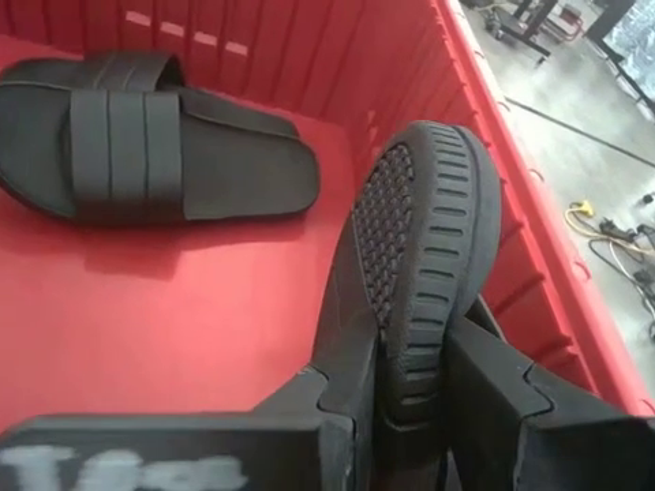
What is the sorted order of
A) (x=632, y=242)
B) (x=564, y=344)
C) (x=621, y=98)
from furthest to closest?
(x=621, y=98), (x=632, y=242), (x=564, y=344)

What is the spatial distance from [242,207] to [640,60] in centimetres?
544.8

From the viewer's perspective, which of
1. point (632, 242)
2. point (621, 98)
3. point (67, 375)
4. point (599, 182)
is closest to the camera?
point (67, 375)

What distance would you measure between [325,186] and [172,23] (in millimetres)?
218

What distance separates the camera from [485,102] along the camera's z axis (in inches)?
11.12

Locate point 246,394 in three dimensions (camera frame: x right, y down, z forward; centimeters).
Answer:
(-5.8, 10.7, 32.4)

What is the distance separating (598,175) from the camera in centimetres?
291.7

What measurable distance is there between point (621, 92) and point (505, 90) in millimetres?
2329

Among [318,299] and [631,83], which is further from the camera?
[631,83]

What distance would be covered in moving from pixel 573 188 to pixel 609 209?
0.286 m

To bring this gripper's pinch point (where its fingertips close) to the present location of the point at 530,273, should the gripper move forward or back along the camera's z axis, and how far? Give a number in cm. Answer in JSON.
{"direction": "forward", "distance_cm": 10.0}

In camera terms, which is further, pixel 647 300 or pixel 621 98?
pixel 621 98

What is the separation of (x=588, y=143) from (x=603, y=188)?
53.7 centimetres

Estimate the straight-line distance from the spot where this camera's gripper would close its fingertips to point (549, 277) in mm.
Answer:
126

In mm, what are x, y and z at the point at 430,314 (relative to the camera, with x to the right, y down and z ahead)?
(21, 14, 88)

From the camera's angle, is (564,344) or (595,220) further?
(595,220)

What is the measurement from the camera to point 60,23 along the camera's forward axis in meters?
0.449

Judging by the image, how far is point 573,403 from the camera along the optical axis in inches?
2.32

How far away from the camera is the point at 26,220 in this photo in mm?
357

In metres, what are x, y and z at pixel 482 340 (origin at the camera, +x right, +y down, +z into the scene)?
(0.030, 0.018, 0.083)

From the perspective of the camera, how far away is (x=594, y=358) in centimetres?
17.1

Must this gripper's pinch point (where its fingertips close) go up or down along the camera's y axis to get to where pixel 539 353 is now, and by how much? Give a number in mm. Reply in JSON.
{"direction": "down", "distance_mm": 30}

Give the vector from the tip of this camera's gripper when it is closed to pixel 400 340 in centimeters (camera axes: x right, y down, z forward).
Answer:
(-0.5, 0.0, -2.0)

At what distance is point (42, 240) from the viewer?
35.2 centimetres

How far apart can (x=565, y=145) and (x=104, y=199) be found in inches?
130.79

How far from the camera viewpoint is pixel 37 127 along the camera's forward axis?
327 millimetres

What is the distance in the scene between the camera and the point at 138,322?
0.337m
